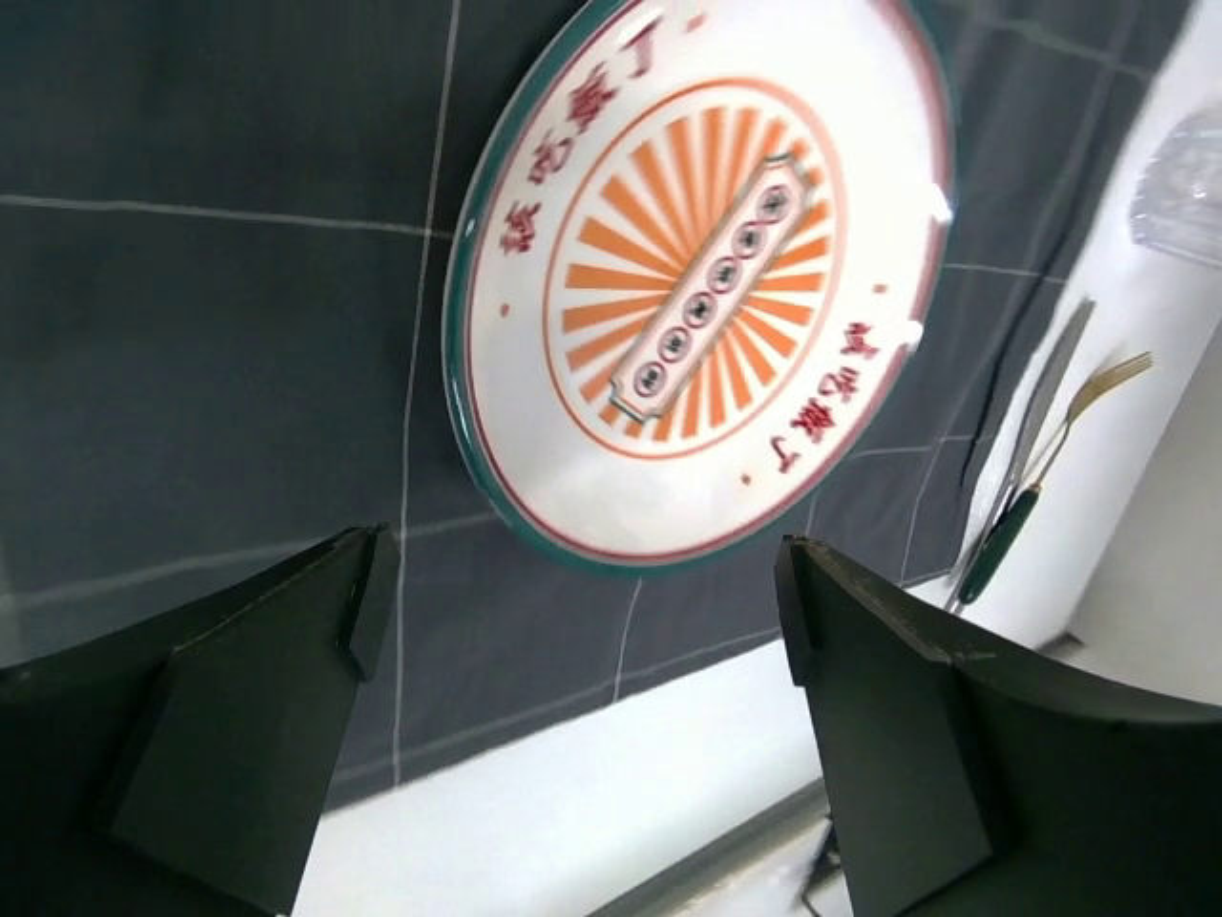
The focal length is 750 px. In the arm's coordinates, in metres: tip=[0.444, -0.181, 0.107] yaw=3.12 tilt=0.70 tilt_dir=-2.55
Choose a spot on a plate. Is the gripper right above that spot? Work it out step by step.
Plate: pixel (707, 211)
Spot straight below the gripper: (419, 403)
Error right in the picture: about 0.096 m
Error up in the picture: about 0.043 m
Picture right, in the arm's axes = (cos(yaw), sin(yaw)) = (cos(3.12), sin(3.12)) = (-1.000, 0.022)
Picture up, in the arm's axes = (-sin(yaw), cos(yaw)) = (-0.022, -1.000)
Move = error right * picture right + error up * picture up = 0.096 * (-1.000, 0.022) + 0.043 * (-0.022, -1.000) = (-0.097, -0.041) m
Target = tip + move = (0.444, -0.181) + (-0.097, -0.041) = (0.347, -0.222) m
Length of the move = sqrt((-0.097)^2 + (-0.041)^2) = 0.105 m
Lined up (within 0.02 m)? 0.105 >= 0.02, so no
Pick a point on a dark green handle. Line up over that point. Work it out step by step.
Dark green handle: pixel (1012, 520)
Spot straight below the gripper: (419, 403)
Error right in the picture: about 0.371 m
Error up in the picture: about -0.171 m
Picture right, in the arm's axes = (cos(yaw), sin(yaw)) = (cos(3.12), sin(3.12)) = (-1.000, 0.022)
Picture up, in the arm's axes = (-sin(yaw), cos(yaw)) = (-0.022, -1.000)
Move = error right * picture right + error up * picture up = 0.371 * (-1.000, 0.022) + (-0.171) * (-0.022, -1.000) = (-0.367, 0.179) m
Target = tip + move = (0.444, -0.181) + (-0.367, 0.179) = (0.077, -0.002) m
Length of the move = sqrt((-0.367)^2 + 0.179^2) = 0.408 m
Already lined up (within 0.02 m)? 0.408 >= 0.02, so no
